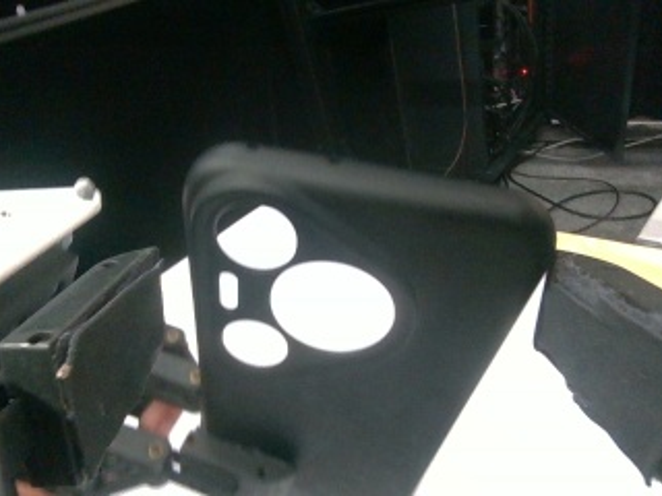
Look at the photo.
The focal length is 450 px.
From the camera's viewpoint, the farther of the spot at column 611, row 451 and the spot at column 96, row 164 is the spot at column 96, row 164.
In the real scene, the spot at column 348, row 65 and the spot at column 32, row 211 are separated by 1.480 m, point to point.
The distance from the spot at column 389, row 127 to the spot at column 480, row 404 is 1.334 m.
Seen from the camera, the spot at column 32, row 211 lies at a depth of 0.144 m.
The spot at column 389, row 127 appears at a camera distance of 1.557 m.
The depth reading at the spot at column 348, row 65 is 1.490 m.
